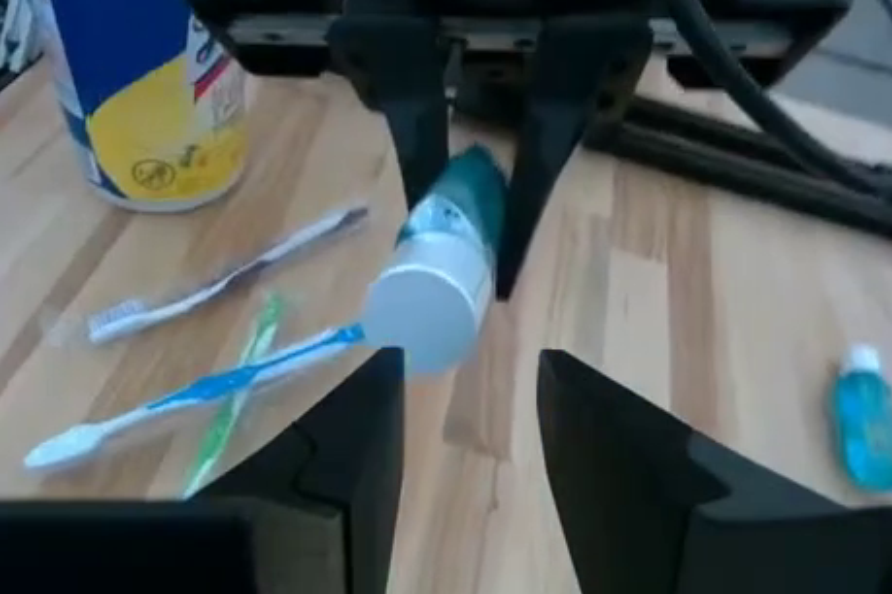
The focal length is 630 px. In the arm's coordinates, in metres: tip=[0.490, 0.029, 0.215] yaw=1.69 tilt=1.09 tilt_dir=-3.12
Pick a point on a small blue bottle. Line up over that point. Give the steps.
Small blue bottle: at (863, 400)
Going straight down, the gripper lands: below the image
Error right in the image ≈ 0.309 m
Error up in the image ≈ 0.135 m
Image right, in the arm's axes = (cos(yaw), sin(yaw)) = (cos(1.69), sin(1.69)) = (-0.119, 0.993)
Image up, in the arm's axes = (-sin(yaw), cos(yaw)) = (-0.993, -0.119)
Move = error right × image right + error up × image up = 0.309 × (-0.119, 0.993) + 0.135 × (-0.993, -0.119) = (-0.171, 0.291) m
Target = tip + move = (0.490, 0.029) + (-0.171, 0.291) = (0.319, 0.320) m
Distance to move = √((-0.171)² + 0.291²) = 0.338 m
Lined up before the move (within 0.02 m)? 0.338 ≥ 0.02, so no
